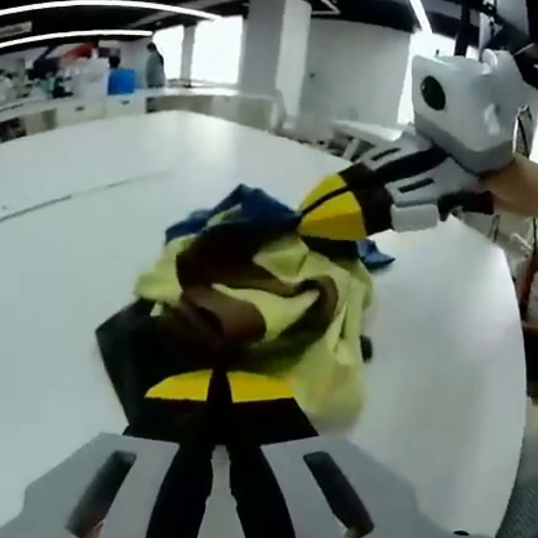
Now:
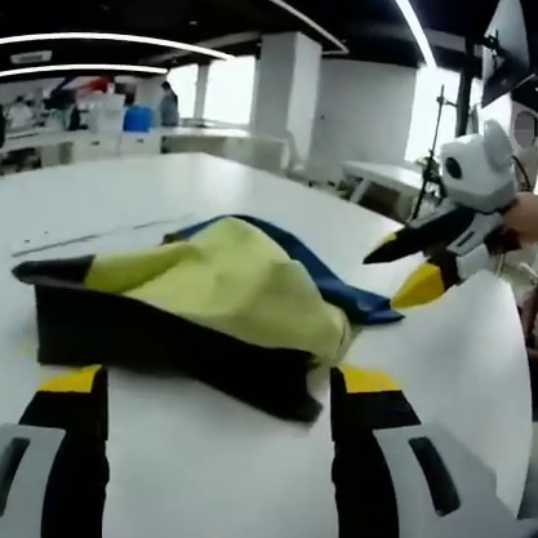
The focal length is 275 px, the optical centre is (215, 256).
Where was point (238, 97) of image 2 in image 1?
[225, 58]
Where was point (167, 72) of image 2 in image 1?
[152, 34]
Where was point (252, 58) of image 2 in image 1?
[239, 18]
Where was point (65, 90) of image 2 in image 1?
[48, 60]
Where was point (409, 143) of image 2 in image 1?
[402, 105]
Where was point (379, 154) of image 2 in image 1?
[371, 114]
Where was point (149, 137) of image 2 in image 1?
[134, 98]
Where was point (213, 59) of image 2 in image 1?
[199, 20]
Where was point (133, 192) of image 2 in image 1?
[113, 151]
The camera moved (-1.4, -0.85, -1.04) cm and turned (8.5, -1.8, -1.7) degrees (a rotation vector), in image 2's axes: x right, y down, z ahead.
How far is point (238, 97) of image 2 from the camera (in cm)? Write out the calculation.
Match in image 1: (225, 58)
Lens distortion: too large to triangulate
Depth by eye ≈ 456.3 cm
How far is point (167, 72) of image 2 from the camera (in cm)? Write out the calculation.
Match in image 1: (152, 34)
Lens distortion: too large to triangulate
Depth by eye ≈ 517.6 cm
